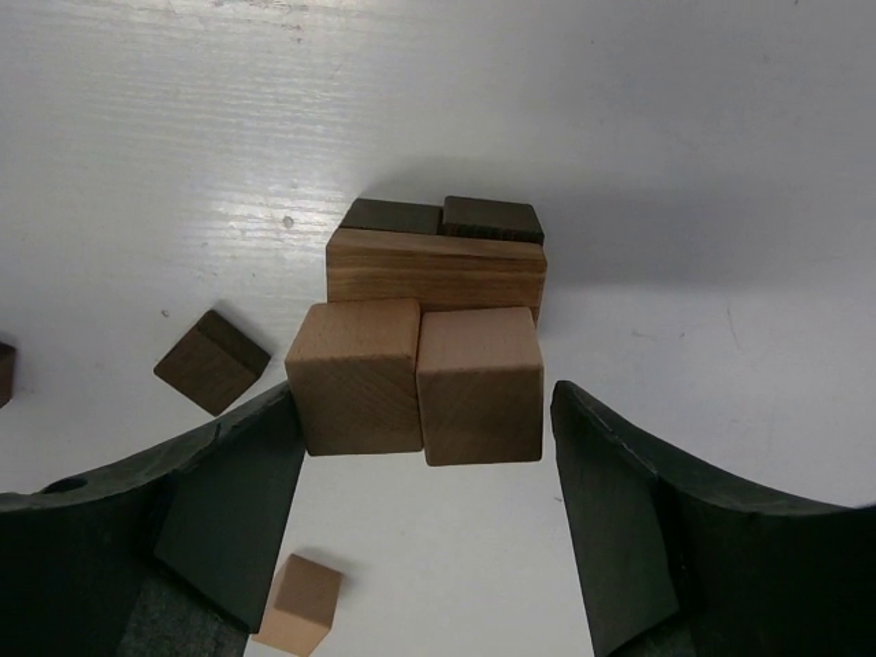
1. If a line-scan sensor read this frame column by column starting from the right edge, which would it capture first, the dark block near (470, 218) or the dark brown cube near (214, 363)? Format: JSON
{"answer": "the dark block"}
2. After turning the printed photo 360 degrees, which side of the dark block near (470, 218) is the dark brown cube near (214, 363) on, left or right? Format: JSON
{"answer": "left"}
